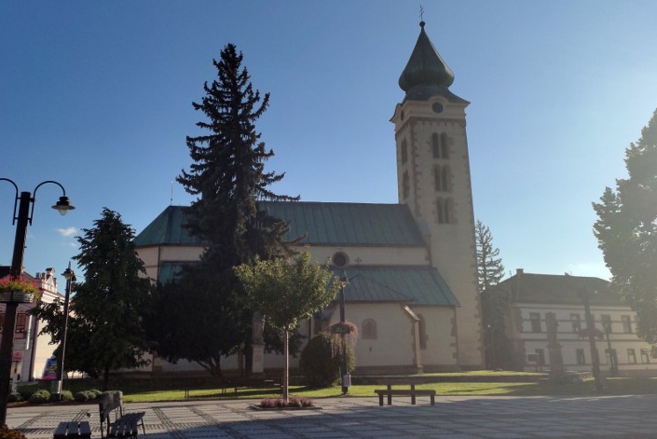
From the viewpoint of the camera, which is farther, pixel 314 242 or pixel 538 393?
pixel 314 242

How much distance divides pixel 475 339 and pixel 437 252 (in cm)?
785

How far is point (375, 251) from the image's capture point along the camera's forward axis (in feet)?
146

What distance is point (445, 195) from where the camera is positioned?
46.8 m

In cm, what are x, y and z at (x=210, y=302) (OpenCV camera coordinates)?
(-703, 493, 3109)

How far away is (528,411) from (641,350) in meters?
54.3

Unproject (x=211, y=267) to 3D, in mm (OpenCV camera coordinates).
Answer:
(-7284, 2951, 32525)

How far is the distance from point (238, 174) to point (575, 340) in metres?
45.2

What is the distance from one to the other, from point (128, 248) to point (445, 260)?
1025 inches

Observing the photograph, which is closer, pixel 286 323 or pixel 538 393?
pixel 286 323

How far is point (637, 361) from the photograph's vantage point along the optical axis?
6157 cm

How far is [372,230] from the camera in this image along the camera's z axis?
150 ft

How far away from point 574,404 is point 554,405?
1.59 metres

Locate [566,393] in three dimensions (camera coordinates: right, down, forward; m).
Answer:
(12.19, 8.95, 27.10)

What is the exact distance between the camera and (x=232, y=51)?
35520 millimetres

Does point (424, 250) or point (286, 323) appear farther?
point (424, 250)

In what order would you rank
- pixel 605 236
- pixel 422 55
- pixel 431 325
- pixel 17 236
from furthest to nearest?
pixel 422 55 → pixel 431 325 → pixel 605 236 → pixel 17 236

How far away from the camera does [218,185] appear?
33191 millimetres

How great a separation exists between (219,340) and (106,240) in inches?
360

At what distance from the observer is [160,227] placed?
140 feet

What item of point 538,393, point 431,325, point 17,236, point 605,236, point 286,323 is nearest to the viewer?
point 17,236

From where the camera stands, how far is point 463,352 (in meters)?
42.6

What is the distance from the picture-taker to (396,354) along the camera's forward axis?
120ft
